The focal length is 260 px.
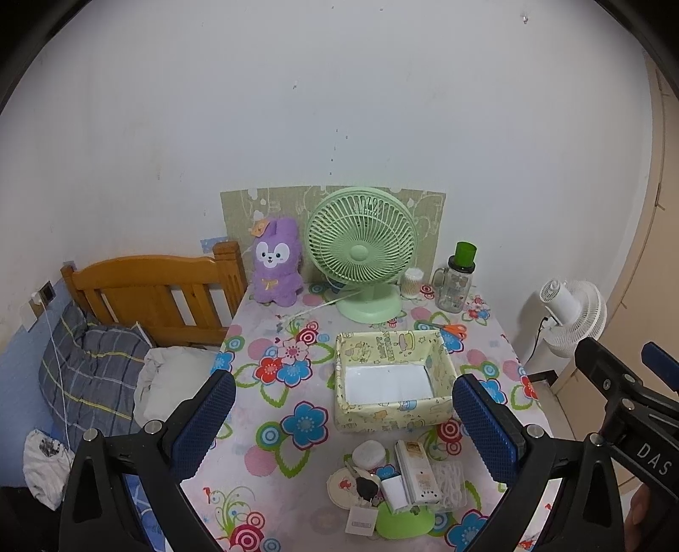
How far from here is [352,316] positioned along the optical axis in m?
0.640

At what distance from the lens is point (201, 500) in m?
0.276

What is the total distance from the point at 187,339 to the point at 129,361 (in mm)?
255

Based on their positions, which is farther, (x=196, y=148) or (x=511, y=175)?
(x=511, y=175)

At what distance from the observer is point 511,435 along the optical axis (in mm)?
62

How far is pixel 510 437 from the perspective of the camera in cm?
6.2

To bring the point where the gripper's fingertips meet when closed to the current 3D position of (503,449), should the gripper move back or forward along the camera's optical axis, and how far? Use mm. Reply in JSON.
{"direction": "back", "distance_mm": 68}

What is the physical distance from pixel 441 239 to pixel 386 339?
0.381 metres

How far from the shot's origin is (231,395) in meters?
0.104

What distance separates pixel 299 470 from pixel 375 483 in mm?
122

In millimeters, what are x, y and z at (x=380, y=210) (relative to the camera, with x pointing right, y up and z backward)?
(64, 147, -427)

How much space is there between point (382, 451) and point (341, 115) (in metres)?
0.676

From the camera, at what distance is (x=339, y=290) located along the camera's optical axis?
0.730 metres

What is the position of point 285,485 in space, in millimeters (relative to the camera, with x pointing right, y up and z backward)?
(-89, -292, -322)

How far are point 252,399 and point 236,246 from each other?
0.410 metres

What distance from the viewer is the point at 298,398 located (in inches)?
18.11

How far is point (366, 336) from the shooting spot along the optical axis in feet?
1.524

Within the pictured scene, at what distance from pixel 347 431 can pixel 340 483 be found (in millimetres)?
93

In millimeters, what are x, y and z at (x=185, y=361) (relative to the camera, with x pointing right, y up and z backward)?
(-410, -167, -577)

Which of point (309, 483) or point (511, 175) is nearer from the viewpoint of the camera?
point (309, 483)

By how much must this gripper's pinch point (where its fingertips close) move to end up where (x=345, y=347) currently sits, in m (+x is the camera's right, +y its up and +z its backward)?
(0.006, -0.057, -0.343)

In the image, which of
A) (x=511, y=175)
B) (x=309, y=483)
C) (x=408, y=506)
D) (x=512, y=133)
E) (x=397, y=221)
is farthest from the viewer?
(x=511, y=175)

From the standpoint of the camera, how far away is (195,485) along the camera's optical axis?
0.295 meters

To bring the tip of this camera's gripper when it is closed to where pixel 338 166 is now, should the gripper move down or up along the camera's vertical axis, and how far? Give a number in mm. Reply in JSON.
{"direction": "up", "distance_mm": 348}

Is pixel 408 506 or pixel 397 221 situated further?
pixel 397 221

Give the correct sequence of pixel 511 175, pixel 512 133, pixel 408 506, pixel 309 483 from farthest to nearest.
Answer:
pixel 511 175, pixel 512 133, pixel 309 483, pixel 408 506

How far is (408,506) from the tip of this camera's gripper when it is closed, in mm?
307
